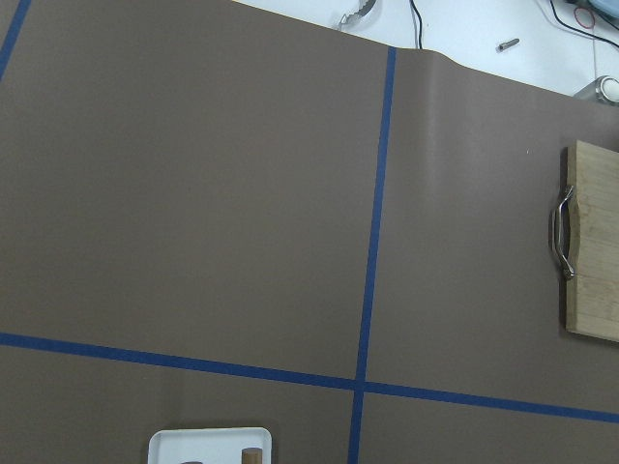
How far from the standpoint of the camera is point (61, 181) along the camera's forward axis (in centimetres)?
42.6

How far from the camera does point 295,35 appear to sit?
1.710 ft

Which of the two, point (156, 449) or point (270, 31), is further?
point (270, 31)

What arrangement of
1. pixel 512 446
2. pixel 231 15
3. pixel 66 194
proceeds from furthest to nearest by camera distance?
1. pixel 231 15
2. pixel 512 446
3. pixel 66 194

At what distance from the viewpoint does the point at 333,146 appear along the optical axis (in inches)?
19.64

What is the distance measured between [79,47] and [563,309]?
599 mm

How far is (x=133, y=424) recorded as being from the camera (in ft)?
1.286

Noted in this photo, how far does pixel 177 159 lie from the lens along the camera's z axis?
0.456 m

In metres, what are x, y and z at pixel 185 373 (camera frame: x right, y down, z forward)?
(-0.114, 0.127, 0.411)

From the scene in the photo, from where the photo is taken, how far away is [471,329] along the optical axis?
485 millimetres

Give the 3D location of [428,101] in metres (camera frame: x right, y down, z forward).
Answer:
(0.143, -0.161, 0.542)

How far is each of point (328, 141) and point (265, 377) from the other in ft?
0.843

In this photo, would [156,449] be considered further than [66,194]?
No

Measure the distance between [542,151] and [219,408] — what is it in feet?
1.582

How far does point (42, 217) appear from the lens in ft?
1.360

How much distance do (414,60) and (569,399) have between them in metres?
0.429

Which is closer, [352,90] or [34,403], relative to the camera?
[34,403]

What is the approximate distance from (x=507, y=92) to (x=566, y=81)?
251 mm

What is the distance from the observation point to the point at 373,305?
46.6 centimetres

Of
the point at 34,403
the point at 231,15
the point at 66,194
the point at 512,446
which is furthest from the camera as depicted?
the point at 231,15

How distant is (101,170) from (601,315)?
55.9 cm

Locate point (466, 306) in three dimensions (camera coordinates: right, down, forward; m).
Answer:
(0.170, 0.079, 0.490)

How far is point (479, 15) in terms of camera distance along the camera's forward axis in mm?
732
